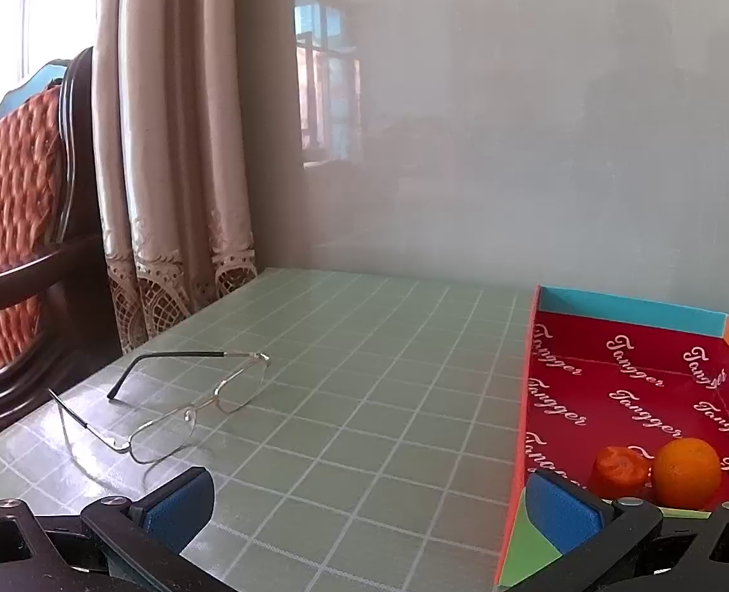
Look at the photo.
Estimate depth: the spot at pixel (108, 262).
59.1 cm

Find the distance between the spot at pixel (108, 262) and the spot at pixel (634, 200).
66.5 cm

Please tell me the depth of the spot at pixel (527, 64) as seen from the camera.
48.1 cm

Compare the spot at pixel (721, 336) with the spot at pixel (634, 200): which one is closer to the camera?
the spot at pixel (721, 336)

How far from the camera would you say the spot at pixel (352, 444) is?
27.2 cm

